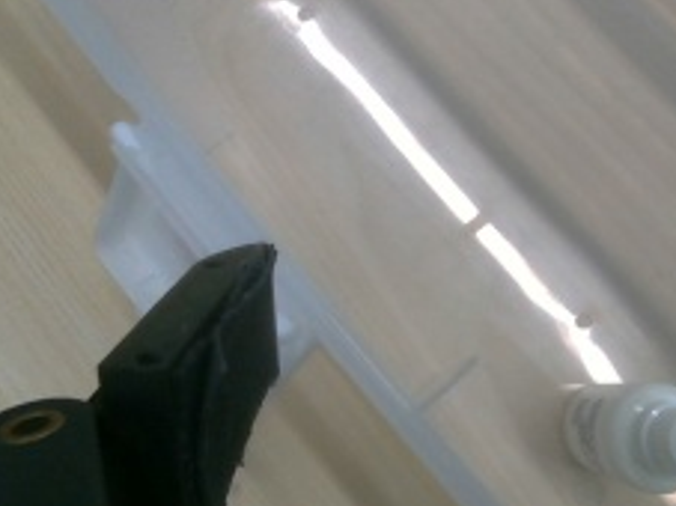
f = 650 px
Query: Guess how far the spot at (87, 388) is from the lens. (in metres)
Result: 0.24 meters
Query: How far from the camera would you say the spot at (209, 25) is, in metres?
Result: 0.27 meters
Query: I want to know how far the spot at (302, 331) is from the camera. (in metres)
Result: 0.13 meters
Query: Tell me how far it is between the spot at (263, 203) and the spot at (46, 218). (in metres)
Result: 0.08 meters
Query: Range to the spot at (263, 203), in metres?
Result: 0.25 meters
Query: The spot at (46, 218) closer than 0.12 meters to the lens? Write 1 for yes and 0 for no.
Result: 0
